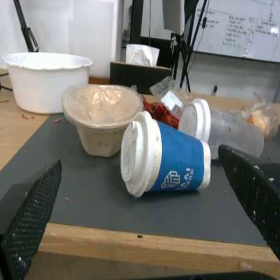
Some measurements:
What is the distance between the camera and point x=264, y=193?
approx. 3.5 inches
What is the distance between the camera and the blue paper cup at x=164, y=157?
approx. 9.5 inches
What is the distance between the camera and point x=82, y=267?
approx. 40.0 inches
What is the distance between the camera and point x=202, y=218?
approx. 10.2 inches
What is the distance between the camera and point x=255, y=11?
approx. 97.3 inches
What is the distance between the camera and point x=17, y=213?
approx. 2.8 inches
